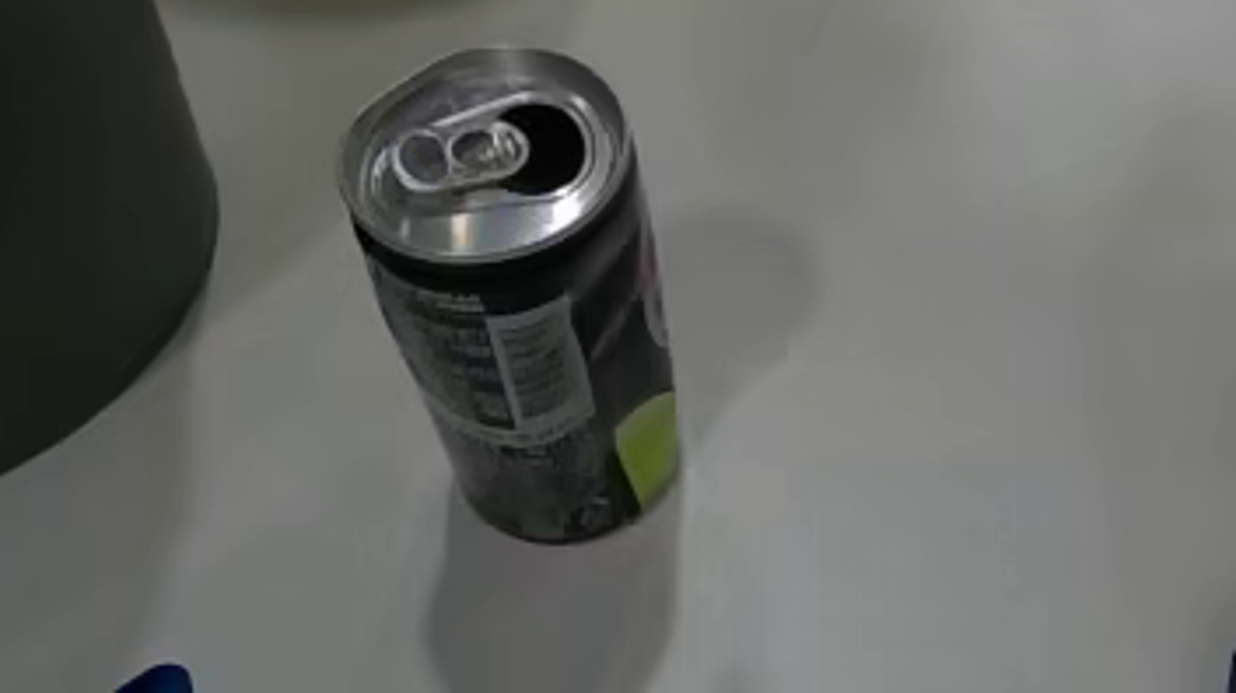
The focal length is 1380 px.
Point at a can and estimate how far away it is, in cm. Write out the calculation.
Location: (512, 243)
Opposite edges: (397, 338), (653, 252)
Apparent span = √((653 − 397)² + (338 − 252)²) = 270 px
True span ≈ 5.0 cm
Depth = focal length × true span / apparent span = 1380 × 5.0 / 270 = 25.6 cm
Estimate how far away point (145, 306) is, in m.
0.34
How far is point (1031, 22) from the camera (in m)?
0.41
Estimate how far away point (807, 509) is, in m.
0.31
